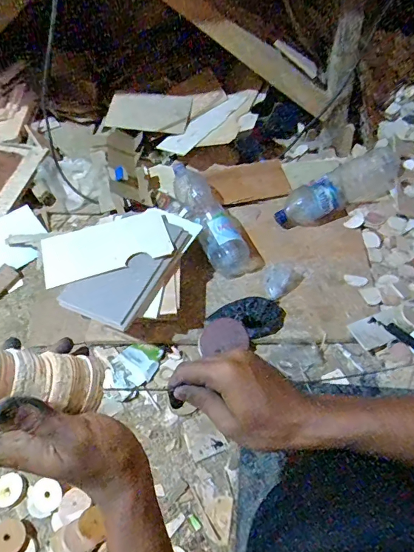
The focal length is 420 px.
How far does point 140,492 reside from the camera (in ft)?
0.977

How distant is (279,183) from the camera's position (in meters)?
1.060

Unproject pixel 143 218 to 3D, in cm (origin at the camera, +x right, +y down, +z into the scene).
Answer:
(-13.2, -12.1, 87.3)

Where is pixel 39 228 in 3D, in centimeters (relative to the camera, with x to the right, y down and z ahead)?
(-40.9, -11.5, 102.1)

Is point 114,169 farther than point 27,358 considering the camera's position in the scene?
Yes

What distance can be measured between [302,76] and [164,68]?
15.06 inches

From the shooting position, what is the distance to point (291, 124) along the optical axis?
43.86 inches

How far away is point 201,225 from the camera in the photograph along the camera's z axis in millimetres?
879

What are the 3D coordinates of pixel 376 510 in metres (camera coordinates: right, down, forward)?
(0.140, 0.195, 0.348)

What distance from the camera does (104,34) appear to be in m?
1.126

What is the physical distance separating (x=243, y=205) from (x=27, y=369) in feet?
2.698

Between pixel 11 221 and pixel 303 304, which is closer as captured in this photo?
pixel 303 304

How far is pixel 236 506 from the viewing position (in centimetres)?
67.6

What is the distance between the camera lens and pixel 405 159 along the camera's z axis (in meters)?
1.057

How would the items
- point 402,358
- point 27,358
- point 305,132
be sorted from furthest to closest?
point 305,132 > point 402,358 > point 27,358

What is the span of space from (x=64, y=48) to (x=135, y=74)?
210 millimetres

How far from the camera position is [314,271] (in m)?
0.930

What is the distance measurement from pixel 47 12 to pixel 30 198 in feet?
1.687

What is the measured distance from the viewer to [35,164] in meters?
1.086

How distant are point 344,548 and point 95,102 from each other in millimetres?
1232

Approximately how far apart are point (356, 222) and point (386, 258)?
111mm

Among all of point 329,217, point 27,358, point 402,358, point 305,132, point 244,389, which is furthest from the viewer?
point 305,132
